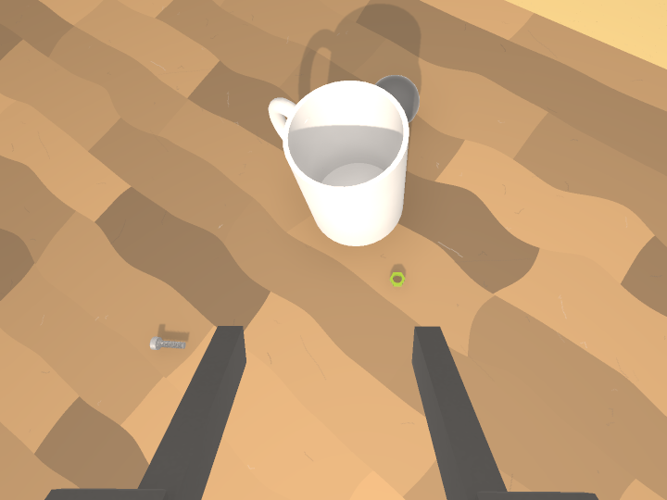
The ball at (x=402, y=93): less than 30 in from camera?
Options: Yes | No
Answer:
Yes
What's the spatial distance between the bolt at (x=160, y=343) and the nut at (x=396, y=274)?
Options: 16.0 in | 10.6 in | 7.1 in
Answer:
7.1 in
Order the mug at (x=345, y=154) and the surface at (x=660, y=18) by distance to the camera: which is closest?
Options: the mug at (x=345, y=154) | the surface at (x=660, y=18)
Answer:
the mug at (x=345, y=154)
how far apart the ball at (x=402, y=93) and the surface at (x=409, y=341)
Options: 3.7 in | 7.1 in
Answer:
7.1 in
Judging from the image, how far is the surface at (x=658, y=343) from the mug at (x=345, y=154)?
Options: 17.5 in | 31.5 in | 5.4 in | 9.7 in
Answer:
9.7 in
